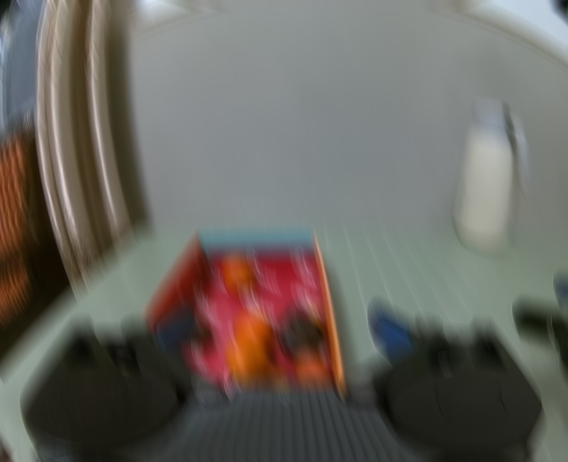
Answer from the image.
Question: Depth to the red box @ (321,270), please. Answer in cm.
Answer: 28.1

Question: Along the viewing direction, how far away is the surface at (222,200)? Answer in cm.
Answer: 58.0

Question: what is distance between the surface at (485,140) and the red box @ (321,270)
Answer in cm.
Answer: 39.6

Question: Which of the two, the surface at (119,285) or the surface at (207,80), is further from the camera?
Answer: surface at (207,80)

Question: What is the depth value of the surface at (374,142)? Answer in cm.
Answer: 48.7

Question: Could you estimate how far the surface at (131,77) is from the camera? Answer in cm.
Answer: 46.5

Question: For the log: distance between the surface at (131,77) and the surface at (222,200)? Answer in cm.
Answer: 39.6

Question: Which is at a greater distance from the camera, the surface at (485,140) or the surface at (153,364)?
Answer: surface at (485,140)

